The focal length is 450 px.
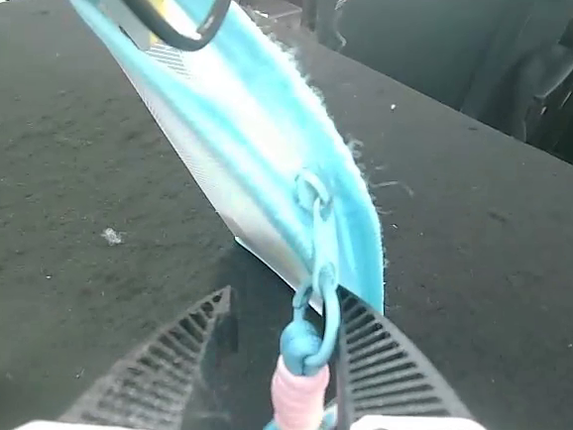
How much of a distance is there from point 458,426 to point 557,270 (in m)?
0.296

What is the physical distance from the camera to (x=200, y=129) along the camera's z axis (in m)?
0.150

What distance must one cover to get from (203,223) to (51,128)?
0.550ft

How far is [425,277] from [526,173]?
0.541 feet

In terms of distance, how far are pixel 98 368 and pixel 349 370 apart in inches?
7.55

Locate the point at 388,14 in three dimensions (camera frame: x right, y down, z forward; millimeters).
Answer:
(162, -320, 729)

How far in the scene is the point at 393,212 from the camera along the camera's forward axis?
1.143ft

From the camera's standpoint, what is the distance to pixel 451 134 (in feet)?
1.407

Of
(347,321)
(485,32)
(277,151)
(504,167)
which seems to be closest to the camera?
(347,321)

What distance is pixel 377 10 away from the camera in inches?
29.00

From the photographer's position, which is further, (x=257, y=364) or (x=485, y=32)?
(x=485, y=32)

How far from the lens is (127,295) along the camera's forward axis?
0.887ft

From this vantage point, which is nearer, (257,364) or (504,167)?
(257,364)

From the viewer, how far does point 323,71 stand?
48.3cm

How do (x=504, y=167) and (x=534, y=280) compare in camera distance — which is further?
(x=504, y=167)

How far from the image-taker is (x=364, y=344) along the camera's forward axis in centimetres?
10.0

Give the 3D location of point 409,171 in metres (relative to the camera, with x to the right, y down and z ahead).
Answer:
(0.104, -0.036, 0.384)

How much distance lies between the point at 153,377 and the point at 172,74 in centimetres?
9.4

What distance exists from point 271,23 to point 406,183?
0.987 ft

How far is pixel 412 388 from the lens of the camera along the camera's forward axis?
0.284 feet

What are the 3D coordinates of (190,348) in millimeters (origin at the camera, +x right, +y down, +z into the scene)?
(-22, 31, 104)

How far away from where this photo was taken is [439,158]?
0.401m

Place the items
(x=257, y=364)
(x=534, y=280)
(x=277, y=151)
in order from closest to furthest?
(x=277, y=151), (x=257, y=364), (x=534, y=280)
